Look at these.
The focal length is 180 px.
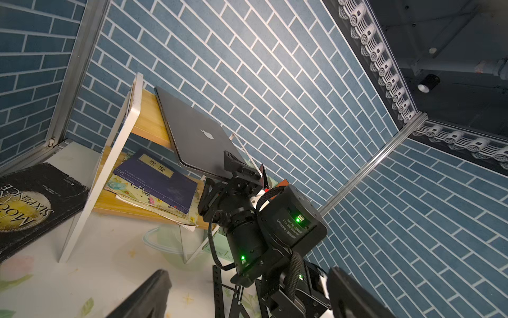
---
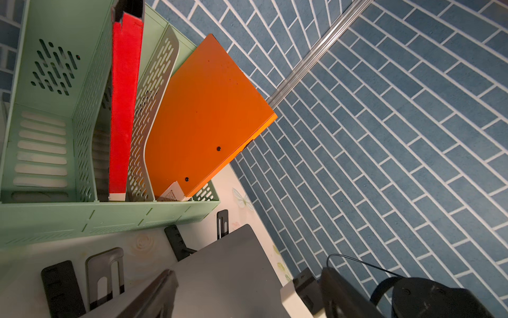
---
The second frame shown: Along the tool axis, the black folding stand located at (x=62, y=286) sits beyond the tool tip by 8.3 cm.
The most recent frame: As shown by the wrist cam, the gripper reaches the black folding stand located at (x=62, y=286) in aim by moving down.
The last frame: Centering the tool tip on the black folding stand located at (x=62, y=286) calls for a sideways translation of 24.7 cm to the left.
